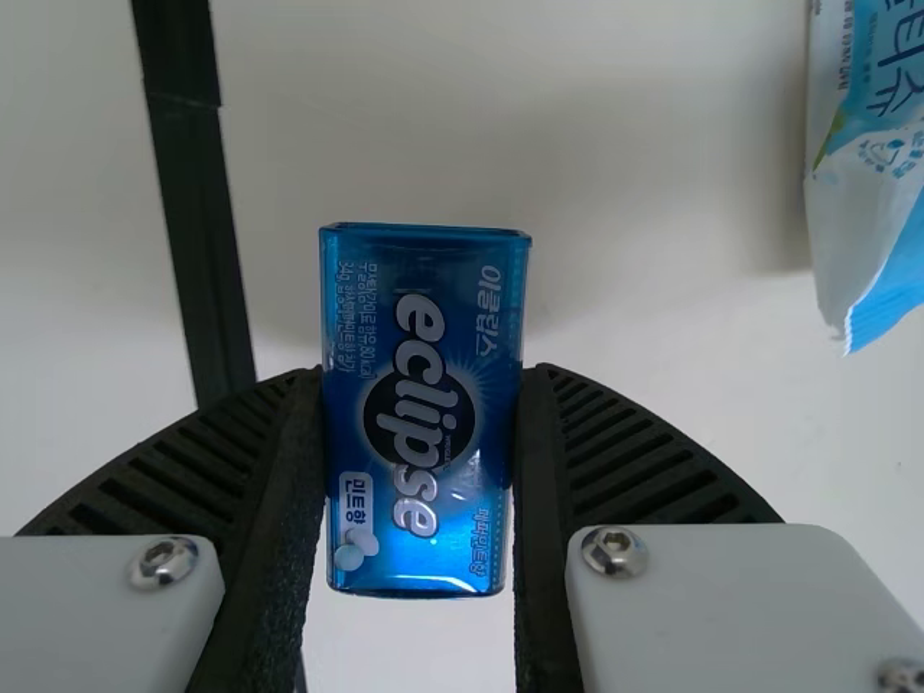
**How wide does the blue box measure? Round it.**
0.04 m

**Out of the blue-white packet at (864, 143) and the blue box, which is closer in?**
the blue box

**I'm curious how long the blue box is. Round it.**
0.07 m

